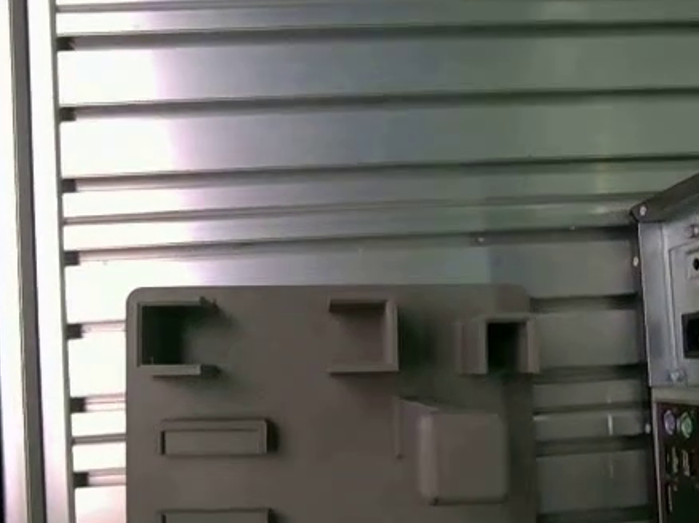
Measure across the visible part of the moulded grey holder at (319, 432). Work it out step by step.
Physical size ≈ 21.4 cm
Opposite edges: (128, 483), (532, 480)
Size in the image = sqrt((532 - 128)^2 + (483 - 480)^2) = 404 px
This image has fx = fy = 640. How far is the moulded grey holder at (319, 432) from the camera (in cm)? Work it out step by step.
Distance = focal length * physical size / size in the image = 640 * 21.4 / 404 = 33.9 cm
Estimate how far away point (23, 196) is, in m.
0.339
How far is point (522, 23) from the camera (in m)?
0.357
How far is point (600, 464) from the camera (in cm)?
35.0
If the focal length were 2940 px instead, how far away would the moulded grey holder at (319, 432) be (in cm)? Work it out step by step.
Distance = focal length * physical size / size in the image = 2940 * 21.4 / 404 = 155.7 cm
